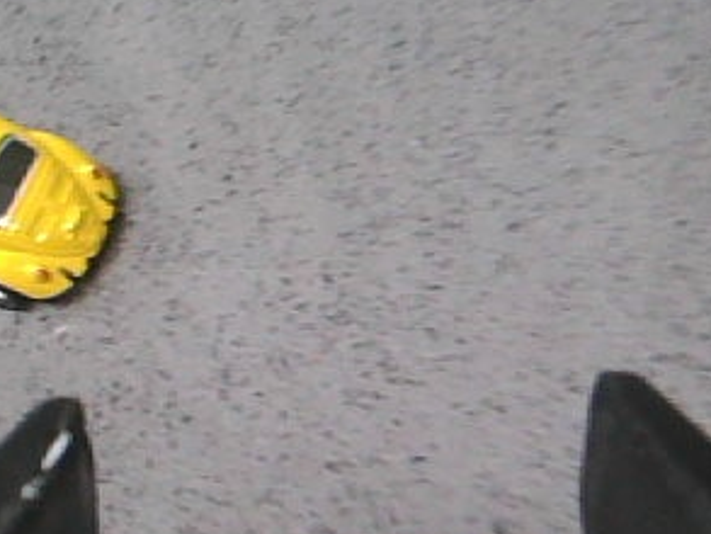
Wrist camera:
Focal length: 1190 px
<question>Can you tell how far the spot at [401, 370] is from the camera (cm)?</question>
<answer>About 30.8 centimetres.</answer>
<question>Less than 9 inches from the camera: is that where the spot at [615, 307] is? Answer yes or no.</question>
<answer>No.</answer>
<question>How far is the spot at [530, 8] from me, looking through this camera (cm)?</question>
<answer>Its depth is about 36.1 centimetres.</answer>
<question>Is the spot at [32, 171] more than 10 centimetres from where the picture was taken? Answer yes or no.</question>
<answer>Yes.</answer>
